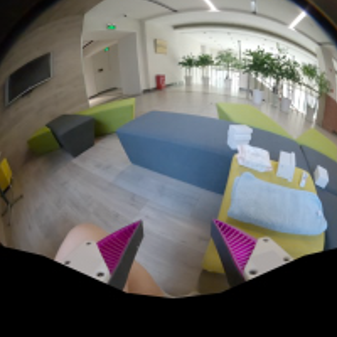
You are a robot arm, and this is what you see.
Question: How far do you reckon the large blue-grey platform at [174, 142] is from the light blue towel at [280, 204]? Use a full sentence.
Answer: Going straight from the large blue-grey platform at [174, 142] to the light blue towel at [280, 204] covers 0.639 m.

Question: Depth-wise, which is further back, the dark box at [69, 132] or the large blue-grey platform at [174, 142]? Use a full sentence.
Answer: Of the dark box at [69, 132] and the large blue-grey platform at [174, 142], the more remote from the camera is the dark box.

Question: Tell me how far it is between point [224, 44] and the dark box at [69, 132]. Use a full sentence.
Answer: As the crow flies, point [224, 44] to the dark box at [69, 132] is 6.868 m.

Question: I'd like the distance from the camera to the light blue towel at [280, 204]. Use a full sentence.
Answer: The z-distance from the camera to the light blue towel at [280, 204] is 0.332 m.

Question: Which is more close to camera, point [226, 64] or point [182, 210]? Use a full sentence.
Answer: Of point [226, 64] and point [182, 210], the shallower in depth is point [182, 210].

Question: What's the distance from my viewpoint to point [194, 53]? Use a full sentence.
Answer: The distance from the camera to point [194, 53] is 5.415 m.

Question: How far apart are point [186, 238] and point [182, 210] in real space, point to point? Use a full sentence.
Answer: distance from point [186, 238] to point [182, 210] is roughly 0.200 m

